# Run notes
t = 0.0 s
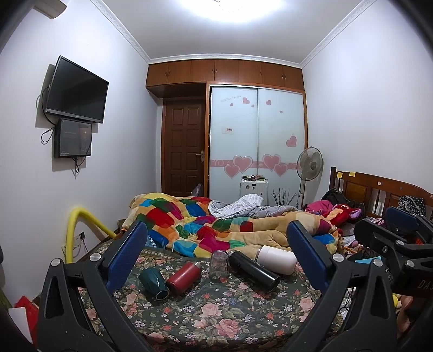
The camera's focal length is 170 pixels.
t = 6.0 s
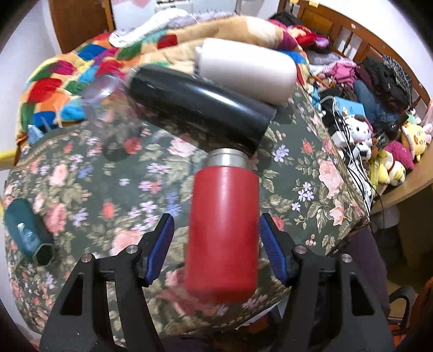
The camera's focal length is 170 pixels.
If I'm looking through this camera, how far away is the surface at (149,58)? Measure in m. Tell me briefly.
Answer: Approximately 0.44 m.
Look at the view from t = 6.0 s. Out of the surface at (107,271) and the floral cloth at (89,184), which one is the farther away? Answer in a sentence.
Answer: The floral cloth at (89,184) sits farther back.
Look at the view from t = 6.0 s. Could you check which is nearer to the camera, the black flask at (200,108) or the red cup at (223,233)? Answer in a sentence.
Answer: The red cup is nearer the lens.
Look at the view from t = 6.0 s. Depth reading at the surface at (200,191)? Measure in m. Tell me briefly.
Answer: About 0.13 m from the camera.
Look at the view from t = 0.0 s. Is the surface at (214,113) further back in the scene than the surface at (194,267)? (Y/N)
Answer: Y
